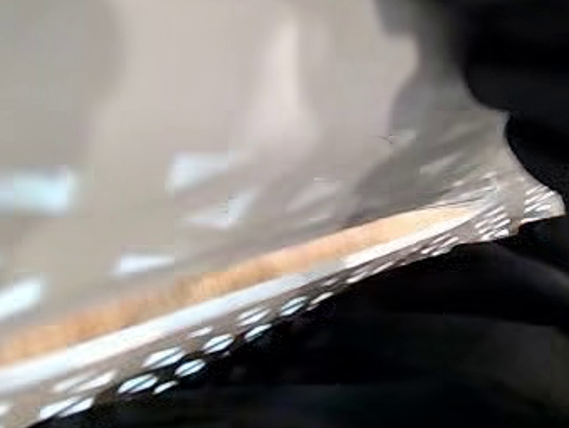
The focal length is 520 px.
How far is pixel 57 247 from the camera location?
0.239ft

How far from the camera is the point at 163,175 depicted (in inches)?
2.66

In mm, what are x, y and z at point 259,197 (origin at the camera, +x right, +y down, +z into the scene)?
(-4, -2, 80)

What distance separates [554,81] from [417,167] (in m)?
0.04

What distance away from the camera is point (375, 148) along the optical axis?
0.271ft

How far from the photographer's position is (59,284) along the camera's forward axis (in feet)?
0.27

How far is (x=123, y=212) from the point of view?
7.1 centimetres

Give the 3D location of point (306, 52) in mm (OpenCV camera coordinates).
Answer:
(3, -19, 63)

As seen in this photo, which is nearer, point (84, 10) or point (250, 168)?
point (84, 10)

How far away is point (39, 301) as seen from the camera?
0.276 feet

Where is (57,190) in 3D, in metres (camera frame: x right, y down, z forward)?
(-0.025, -0.003, 0.063)

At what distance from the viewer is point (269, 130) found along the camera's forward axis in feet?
0.22

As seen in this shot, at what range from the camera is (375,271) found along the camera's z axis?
15.2 centimetres

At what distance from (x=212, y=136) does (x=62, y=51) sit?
0.02m

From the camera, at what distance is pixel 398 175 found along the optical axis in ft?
0.31

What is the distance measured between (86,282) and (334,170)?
42 mm

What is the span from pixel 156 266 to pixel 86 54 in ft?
0.16

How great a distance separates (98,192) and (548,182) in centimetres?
6.0

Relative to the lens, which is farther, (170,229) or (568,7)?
(170,229)

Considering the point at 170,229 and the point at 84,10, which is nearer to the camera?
the point at 84,10

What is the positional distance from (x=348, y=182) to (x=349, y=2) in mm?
34
